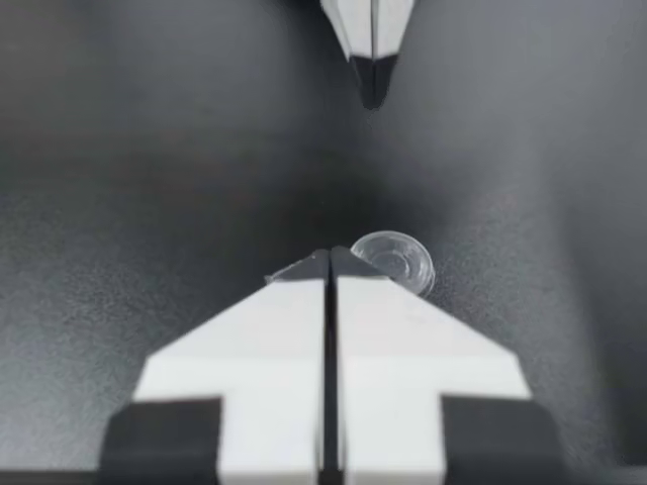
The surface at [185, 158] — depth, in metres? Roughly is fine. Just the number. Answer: 0.40
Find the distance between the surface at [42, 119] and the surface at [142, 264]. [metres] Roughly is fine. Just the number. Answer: 0.15
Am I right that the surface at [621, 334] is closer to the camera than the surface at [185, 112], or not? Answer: Yes.
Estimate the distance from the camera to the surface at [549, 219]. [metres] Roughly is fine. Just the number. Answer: 0.37
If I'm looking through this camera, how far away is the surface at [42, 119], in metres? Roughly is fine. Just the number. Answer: 0.43
